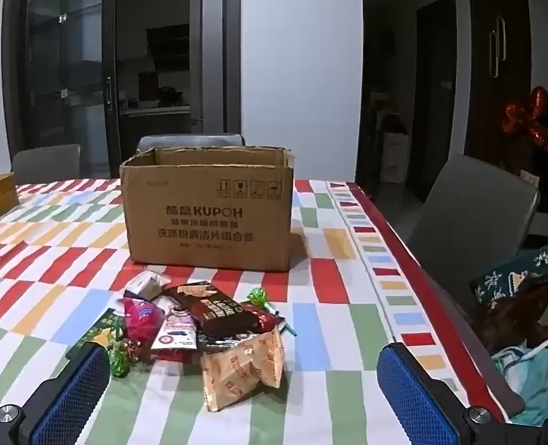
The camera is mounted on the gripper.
Could you estimate how far the point at (444, 169) is from the camera?
=> 91.2 cm
Could you estimate how far the point at (165, 384) is from the camera?
=> 27.0 cm
Could you estimate how far the point at (79, 243) is from the camera?
=> 52.1 cm
Could you estimate how far the point at (341, 321) is from the camera?
=> 37.2 cm
Could you estimate how far the point at (452, 116) is from the camera?
=> 255.8 cm
Could you estimate how far the point at (73, 397) is from the camera?
=> 6.8 cm
